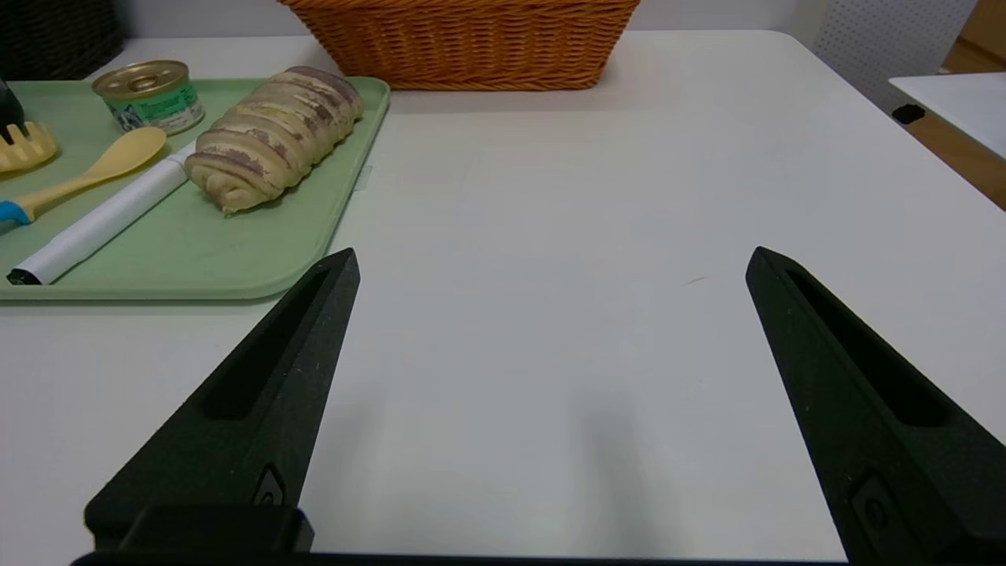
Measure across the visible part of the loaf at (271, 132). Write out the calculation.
Actual span ≈ 6.6 cm
Endpoints: (242, 99), (308, 173)
Apparent span = sqrt((308 - 242)^2 + (173 - 99)^2) = 99 px
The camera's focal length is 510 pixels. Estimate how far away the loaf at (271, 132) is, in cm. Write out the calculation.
Depth = focal length * actual span / apparent span = 510 * 6.6 / 99 = 34.0 cm
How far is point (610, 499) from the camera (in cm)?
17.9
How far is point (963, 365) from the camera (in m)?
0.22
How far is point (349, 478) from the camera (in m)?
0.19
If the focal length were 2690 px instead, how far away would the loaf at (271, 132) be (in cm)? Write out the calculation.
Depth = focal length * actual span / apparent span = 2690 * 6.6 / 99 = 179.3 cm
